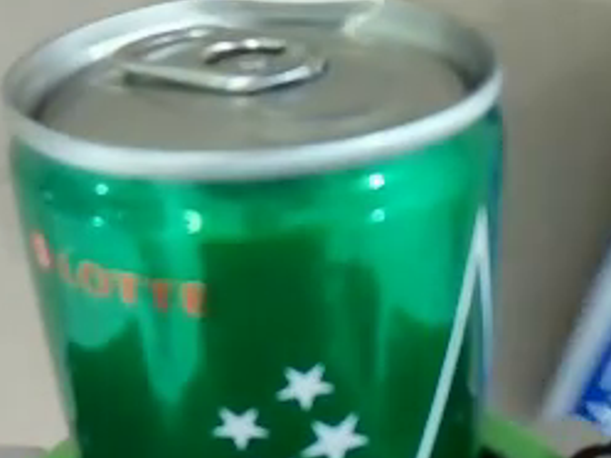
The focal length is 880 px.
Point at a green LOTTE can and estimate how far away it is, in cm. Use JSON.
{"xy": [259, 173], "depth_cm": 8.1}
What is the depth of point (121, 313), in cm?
8.9
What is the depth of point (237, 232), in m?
0.08
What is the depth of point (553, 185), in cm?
21.7
